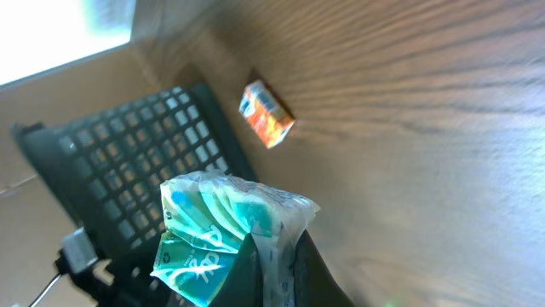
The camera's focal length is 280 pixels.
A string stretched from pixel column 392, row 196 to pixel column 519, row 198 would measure 11 cm.
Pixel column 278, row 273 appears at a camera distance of 7 cm.
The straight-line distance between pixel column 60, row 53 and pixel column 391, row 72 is 81 cm.
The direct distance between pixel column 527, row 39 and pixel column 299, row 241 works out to 17 cm.
